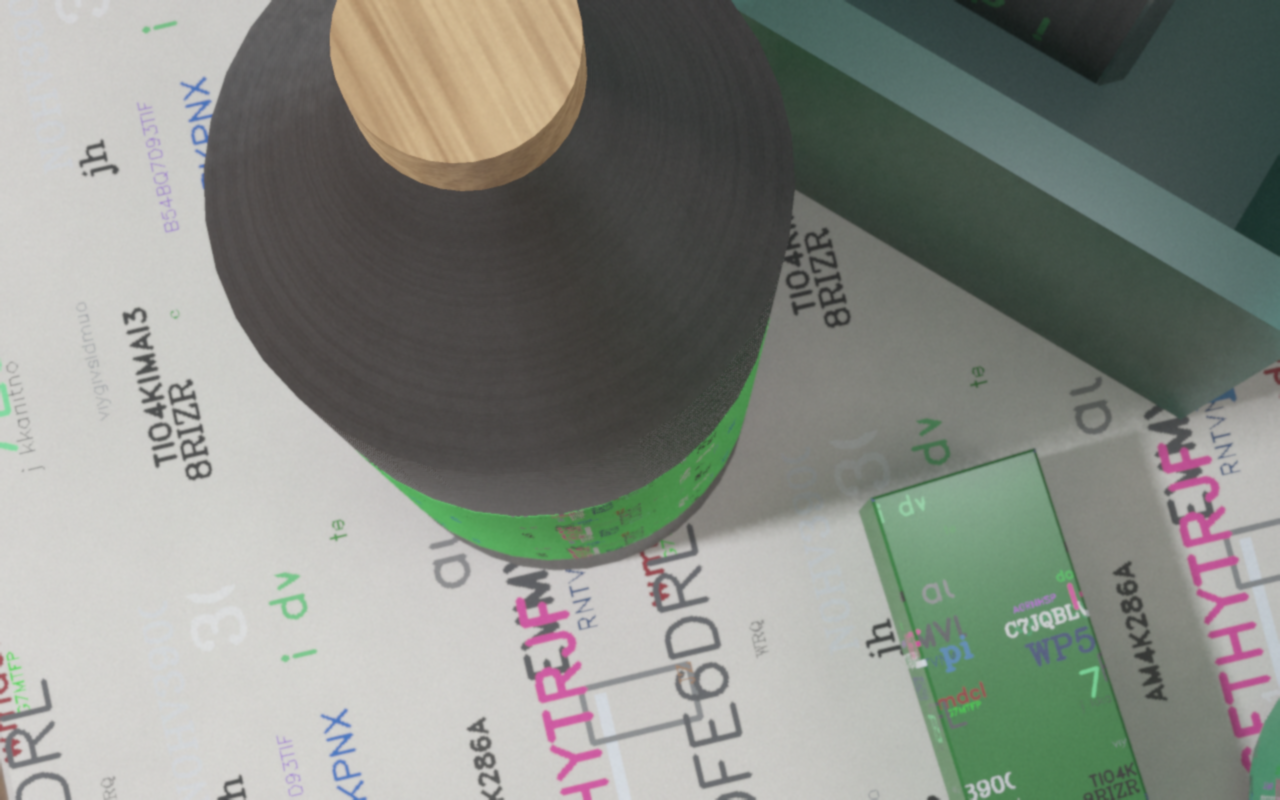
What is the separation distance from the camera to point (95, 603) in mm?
611

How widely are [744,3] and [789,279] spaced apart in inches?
4.94

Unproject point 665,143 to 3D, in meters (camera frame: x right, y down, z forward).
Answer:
(0.003, -0.035, 0.349)

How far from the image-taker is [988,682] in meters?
0.57

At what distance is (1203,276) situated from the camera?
49.6cm

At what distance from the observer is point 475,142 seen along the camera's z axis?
306mm

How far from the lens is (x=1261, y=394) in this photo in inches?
24.18

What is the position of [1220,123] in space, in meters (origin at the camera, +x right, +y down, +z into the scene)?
(0.138, -0.066, 0.619)

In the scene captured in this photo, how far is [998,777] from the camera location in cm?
56.7

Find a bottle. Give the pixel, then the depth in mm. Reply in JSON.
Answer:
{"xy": [510, 250], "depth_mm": 338}

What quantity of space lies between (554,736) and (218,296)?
13.2 cm

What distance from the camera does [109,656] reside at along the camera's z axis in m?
0.61

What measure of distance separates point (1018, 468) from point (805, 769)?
89mm

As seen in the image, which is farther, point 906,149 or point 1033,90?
point 1033,90

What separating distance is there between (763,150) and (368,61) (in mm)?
85

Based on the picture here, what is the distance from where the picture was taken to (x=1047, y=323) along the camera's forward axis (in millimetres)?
600

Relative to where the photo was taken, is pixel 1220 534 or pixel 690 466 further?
pixel 1220 534

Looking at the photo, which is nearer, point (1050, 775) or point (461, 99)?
point (461, 99)
